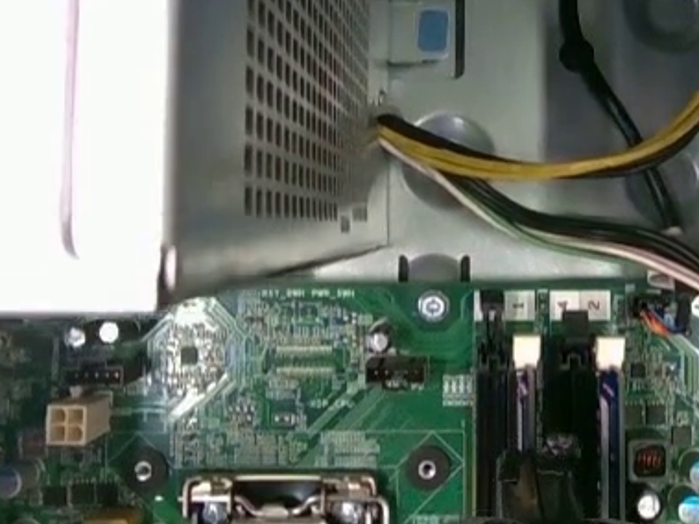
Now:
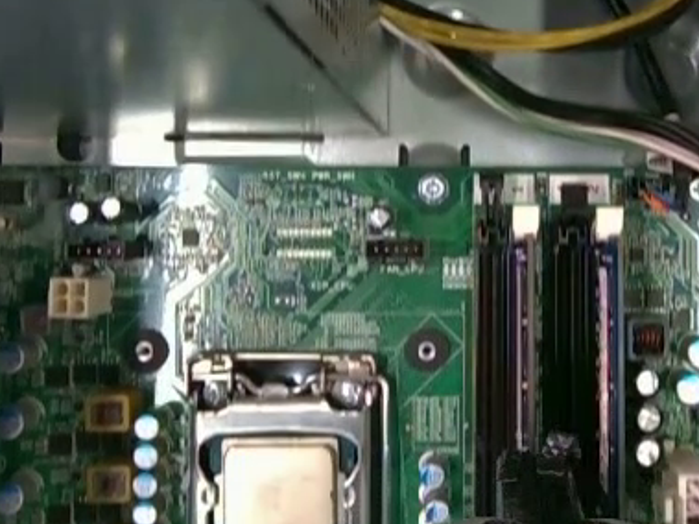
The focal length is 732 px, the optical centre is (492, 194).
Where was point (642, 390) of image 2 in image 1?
[644, 514]
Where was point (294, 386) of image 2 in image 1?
[293, 507]
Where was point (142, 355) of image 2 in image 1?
[141, 474]
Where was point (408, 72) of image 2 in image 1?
[407, 180]
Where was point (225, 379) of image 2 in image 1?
[225, 500]
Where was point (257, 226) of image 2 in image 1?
[256, 344]
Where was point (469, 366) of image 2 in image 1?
[469, 482]
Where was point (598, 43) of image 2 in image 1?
[601, 171]
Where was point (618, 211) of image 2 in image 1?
[619, 341]
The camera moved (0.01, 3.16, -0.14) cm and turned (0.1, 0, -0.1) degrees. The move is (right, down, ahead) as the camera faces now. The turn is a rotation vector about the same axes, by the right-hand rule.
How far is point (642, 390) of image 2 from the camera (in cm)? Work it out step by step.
Match in image 1: (644, 514)
Lens distortion: small
Without the rotation = (644, 514) rotated by (-0.1, 0, 0.1) degrees = (644, 516)
Shift in y = 516 - 390 = 126 px
Pixels from centre = 516 - 194 = 322 px
Depth = (focal length · move down - pixels from centre · move ahead) / shift = (732 · 3.16 - 322 · (-0.14)) / 126 = (2313.12 - (-45.08)) / 126 = 2358.2 / 126 = 18.7 cm
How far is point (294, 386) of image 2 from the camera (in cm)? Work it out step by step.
Match in image 1: (293, 507)
Lens distortion: small
Without the rotation = (293, 507) rotated by (-0.1, 0, 0.1) degrees = (292, 508)
Shift in y = 508 - 386 = 122 px
Pixels from centre = 508 - 194 = 314 px
Depth = (focal length · move down - pixels from centre · move ahead) / shift = (732 · 3.16 - 314 · (-0.14)) / 122 = (2313.12 - (-43.96)) / 122 = 2357.08 / 122 = 19.3 cm
